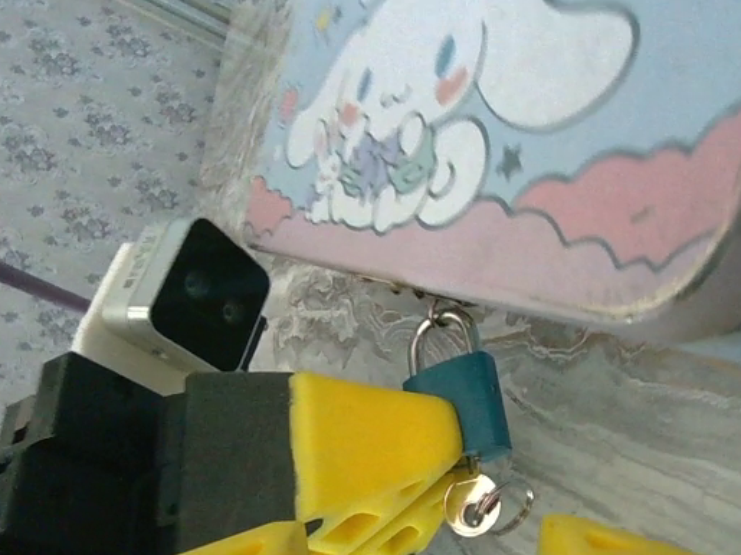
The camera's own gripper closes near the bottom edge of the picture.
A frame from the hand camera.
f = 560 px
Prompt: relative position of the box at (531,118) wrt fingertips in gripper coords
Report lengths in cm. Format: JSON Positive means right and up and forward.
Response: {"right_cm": 1.7, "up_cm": 6.5, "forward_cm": 2.5}

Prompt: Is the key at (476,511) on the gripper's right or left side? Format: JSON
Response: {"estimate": "right"}

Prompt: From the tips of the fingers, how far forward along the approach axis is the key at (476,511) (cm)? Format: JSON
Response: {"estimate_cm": 3.2}

